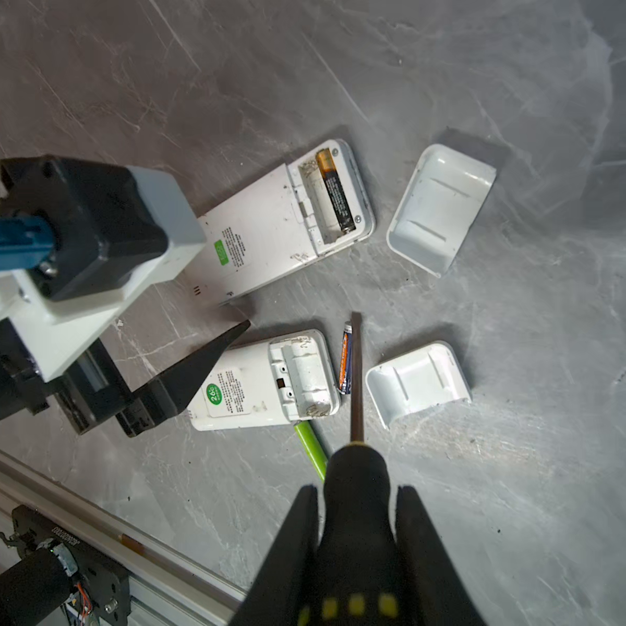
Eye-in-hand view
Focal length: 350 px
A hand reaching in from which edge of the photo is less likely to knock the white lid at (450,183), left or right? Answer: Left
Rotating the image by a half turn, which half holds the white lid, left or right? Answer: Left
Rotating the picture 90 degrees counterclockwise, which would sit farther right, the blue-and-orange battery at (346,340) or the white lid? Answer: The blue-and-orange battery
